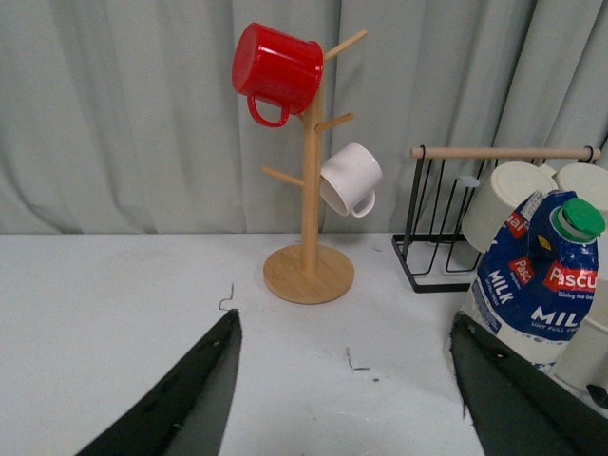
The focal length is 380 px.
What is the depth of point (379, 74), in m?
0.464
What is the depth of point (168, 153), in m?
0.511
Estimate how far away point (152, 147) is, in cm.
50.4
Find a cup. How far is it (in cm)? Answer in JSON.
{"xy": [351, 175], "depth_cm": 45.4}
